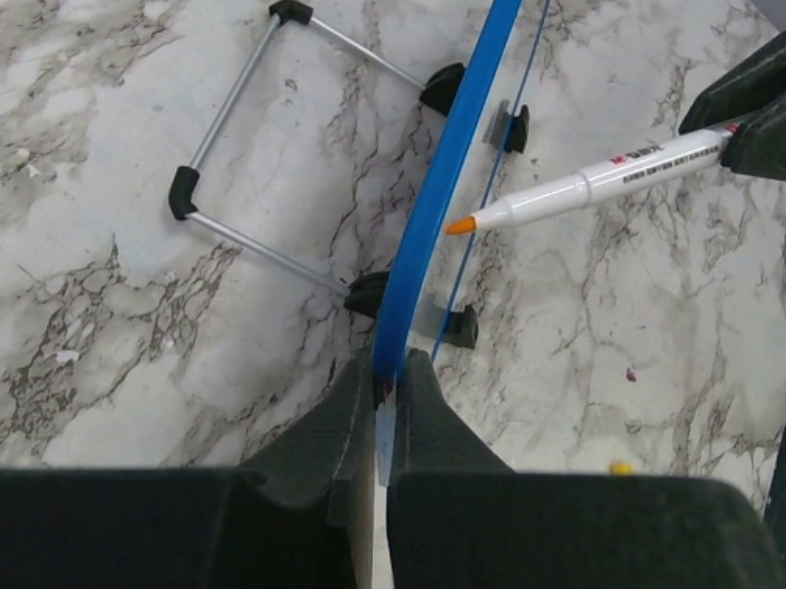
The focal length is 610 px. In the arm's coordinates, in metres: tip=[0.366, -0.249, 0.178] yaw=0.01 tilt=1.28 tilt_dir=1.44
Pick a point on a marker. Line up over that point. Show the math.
Marker: at (638, 170)
Going straight down, the gripper lands at: (261, 441)
Gap right in the image ≈ 0.046 m
Gap up in the image ≈ 0.043 m
Image right, in the arm's axes = (cos(yaw), sin(yaw)) = (cos(0.01), sin(0.01)) = (1.000, 0.010)
Image up, in the arm's axes = (-sin(yaw), cos(yaw)) = (-0.010, 1.000)
Move = gap right × image right + gap up × image up = 0.046 × (1.000, 0.010) + 0.043 × (-0.010, 1.000) = (0.046, 0.043) m
Goal = tip + move = (0.366, -0.249) + (0.046, 0.043) = (0.412, -0.206) m
Length of the move = √(0.046² + 0.043²) = 0.063 m
Lined up before moving (within 0.02 m)? 0.063 ≥ 0.02, so no
